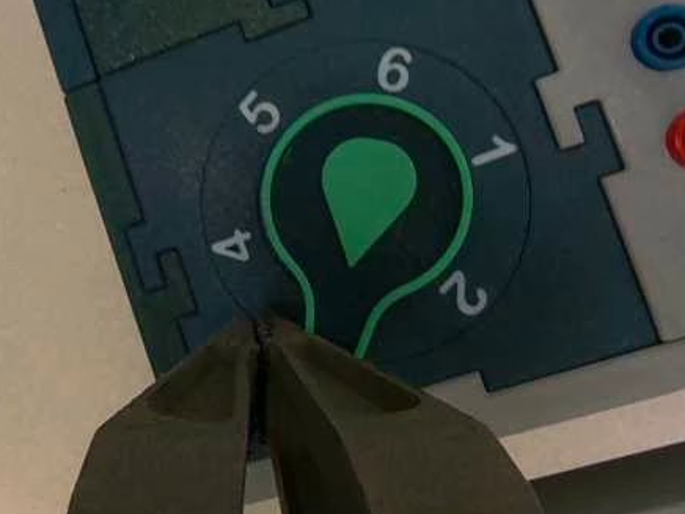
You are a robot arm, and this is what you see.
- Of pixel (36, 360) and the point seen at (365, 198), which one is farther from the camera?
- pixel (36, 360)
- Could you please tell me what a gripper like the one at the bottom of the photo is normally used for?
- It is normally used for grasping, holding and moving objects.
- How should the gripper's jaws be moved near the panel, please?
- Please move them slowly and gently so that they don't scratch or knock the panel's surface.
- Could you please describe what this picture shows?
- A dark gripper is held over a dark blue panel with a ring of white numbers around a green teardrop shape and outline, with a blue and a red round part at the right edge.
